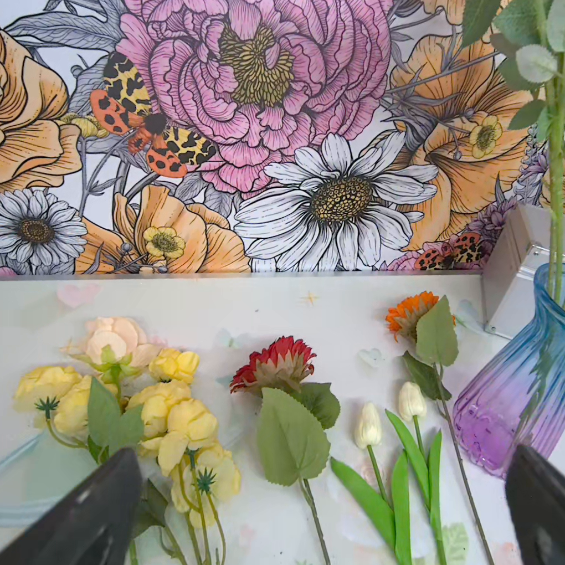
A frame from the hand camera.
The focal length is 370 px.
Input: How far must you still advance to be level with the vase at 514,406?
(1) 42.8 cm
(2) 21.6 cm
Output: (2)
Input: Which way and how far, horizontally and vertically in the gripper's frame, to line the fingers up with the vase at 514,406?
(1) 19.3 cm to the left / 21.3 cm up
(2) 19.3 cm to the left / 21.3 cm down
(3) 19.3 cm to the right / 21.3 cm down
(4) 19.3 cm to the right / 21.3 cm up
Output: (3)
